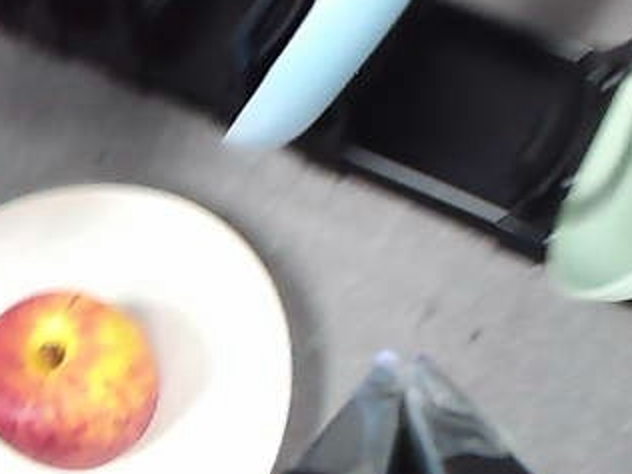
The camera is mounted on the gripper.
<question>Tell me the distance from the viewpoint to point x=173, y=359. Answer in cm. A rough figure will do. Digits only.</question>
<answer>43</answer>
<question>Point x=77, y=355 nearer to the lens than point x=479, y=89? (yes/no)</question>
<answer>Yes</answer>
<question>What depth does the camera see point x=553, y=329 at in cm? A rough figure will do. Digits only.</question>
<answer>42</answer>
